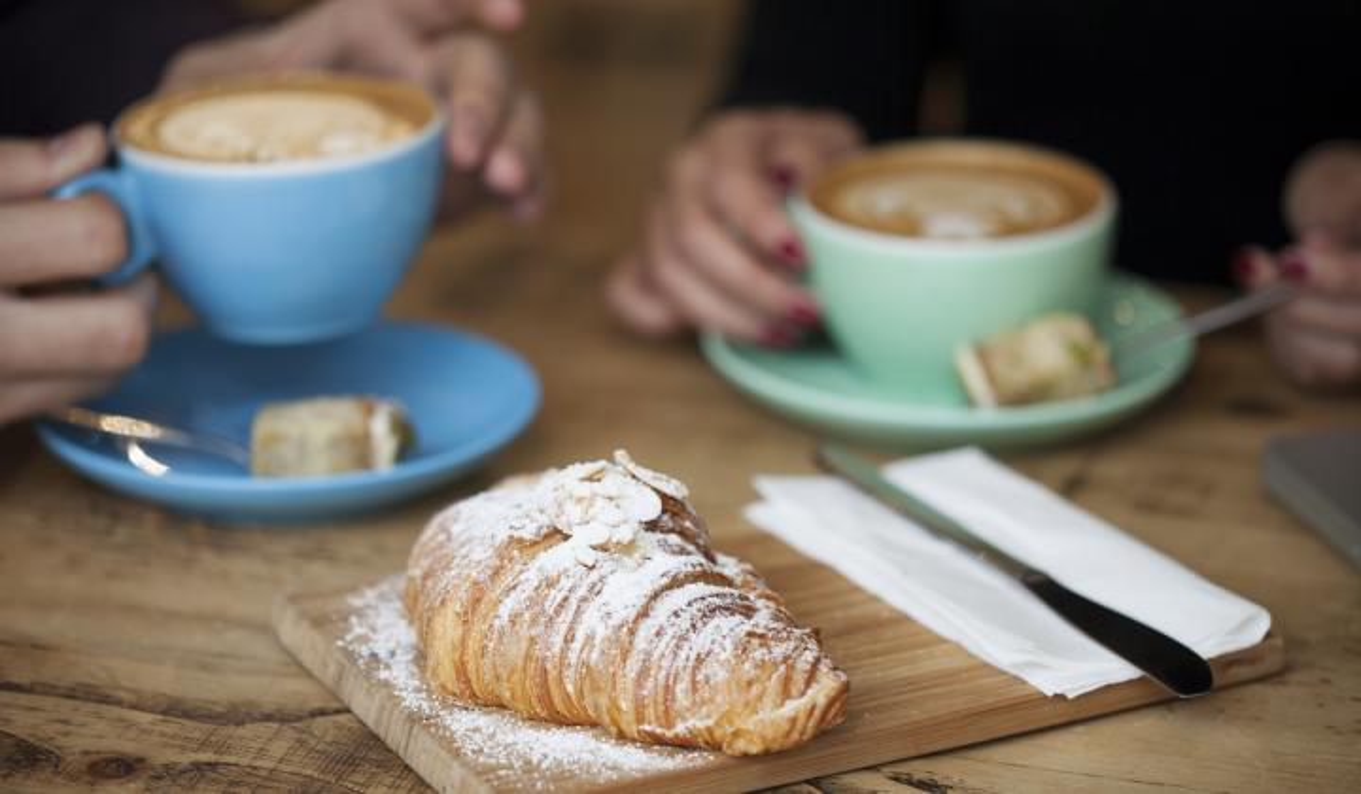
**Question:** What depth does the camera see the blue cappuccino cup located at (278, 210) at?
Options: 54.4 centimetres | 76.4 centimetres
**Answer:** 76.4 centimetres

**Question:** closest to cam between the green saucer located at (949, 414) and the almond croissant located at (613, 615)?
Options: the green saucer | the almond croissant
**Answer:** the almond croissant

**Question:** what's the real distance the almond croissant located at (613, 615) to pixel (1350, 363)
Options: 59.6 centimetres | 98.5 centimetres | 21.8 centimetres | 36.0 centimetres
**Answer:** 36.0 centimetres

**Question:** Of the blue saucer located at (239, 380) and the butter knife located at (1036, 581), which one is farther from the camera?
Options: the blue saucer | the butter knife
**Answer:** the blue saucer

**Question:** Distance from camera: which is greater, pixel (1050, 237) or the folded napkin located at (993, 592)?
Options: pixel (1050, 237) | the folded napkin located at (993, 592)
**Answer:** pixel (1050, 237)

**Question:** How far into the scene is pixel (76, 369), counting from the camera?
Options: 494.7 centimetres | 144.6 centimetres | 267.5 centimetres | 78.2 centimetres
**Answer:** 78.2 centimetres

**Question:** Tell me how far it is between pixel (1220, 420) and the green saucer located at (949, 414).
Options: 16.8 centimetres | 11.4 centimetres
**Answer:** 11.4 centimetres

